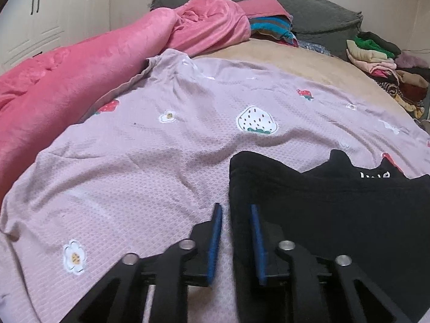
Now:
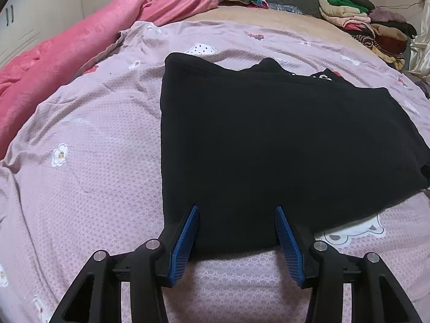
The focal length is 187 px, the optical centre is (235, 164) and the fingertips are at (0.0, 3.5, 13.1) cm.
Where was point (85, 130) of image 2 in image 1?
[107, 231]
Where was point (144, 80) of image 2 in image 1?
[192, 170]
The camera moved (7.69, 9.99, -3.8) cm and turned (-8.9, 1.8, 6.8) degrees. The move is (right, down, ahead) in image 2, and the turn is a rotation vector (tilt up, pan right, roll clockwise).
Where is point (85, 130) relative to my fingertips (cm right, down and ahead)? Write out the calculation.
Match in image 1: (107, 231)
Lens distortion: too large to triangulate
Depth ≈ 18.0 cm
Right of the camera ≈ -19.4 cm
Down from the camera ≈ -4.3 cm
Offset = (right, down, depth) − fingertips = (-19.4, -4.3, 18.0) − (0.0, 3.5, 13.1) = (-19.4, -7.8, 4.9) cm
Would the fingertips close on that exact spot? no
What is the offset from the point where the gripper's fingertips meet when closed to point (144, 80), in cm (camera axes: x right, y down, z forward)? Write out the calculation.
Match in image 1: (192, 170)
Lens distortion: too large to triangulate
Depth ≈ 22.1 cm
Right of the camera ≈ -12.7 cm
Down from the camera ≈ -11.7 cm
Offset = (right, down, depth) − fingertips = (-12.7, -11.7, 22.1) − (0.0, 3.5, 13.1) = (-12.7, -15.2, 9.0) cm
Would the fingertips close on that exact spot? no
